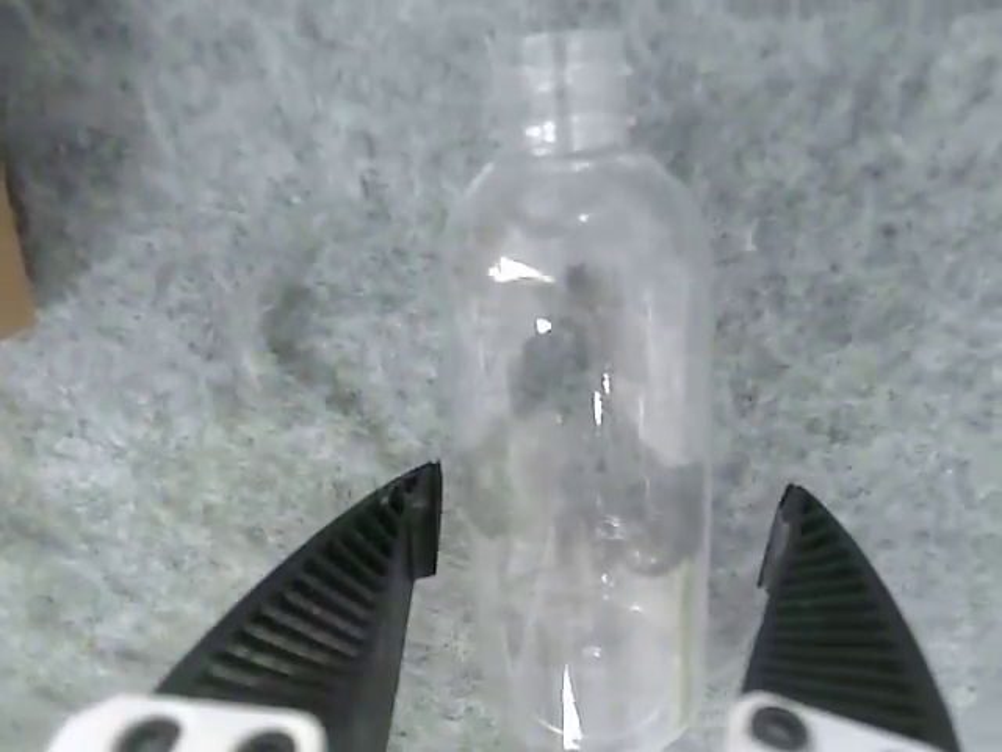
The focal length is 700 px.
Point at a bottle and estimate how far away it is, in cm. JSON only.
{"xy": [580, 473], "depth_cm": 12.9}
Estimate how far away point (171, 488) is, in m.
0.14
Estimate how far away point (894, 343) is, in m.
0.13
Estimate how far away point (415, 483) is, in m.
0.12
